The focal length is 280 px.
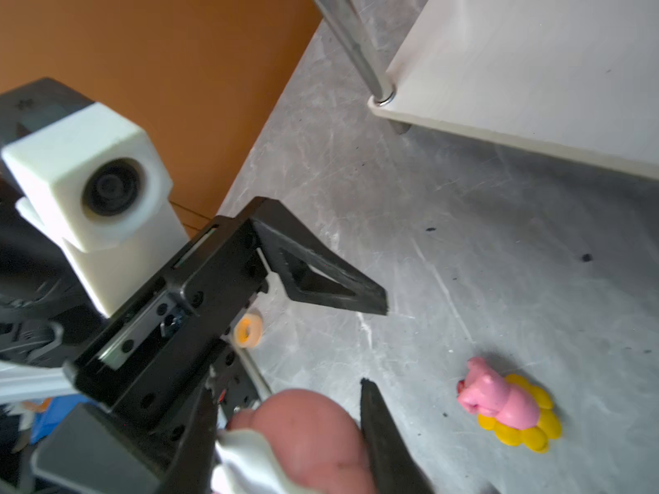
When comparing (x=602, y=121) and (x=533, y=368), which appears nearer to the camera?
(x=602, y=121)

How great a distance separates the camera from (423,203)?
36.5 centimetres

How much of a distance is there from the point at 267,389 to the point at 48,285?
1.105 feet

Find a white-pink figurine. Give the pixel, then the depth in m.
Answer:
(311, 431), 0.076 m

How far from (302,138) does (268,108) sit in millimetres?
196

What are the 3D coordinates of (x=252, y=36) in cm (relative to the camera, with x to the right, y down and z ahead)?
(-16.6, -42.3, 56.6)

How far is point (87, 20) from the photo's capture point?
0.393 m

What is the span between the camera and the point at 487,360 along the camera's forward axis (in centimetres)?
28.8

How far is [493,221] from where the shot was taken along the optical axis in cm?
31.9

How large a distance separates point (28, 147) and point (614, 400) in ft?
1.210

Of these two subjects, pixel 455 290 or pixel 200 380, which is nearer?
pixel 200 380

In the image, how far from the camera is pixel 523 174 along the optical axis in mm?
316

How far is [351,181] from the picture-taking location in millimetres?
437

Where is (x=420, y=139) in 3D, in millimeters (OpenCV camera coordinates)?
(121, -137, 392)

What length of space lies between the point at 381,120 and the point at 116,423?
0.452 meters

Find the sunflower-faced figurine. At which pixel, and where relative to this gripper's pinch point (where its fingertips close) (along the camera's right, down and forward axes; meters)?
[509, 406], offset (0.154, 0.071, 0.149)

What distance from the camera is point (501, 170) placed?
1.078ft

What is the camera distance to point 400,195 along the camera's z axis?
15.19 inches

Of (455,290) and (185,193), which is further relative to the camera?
(185,193)
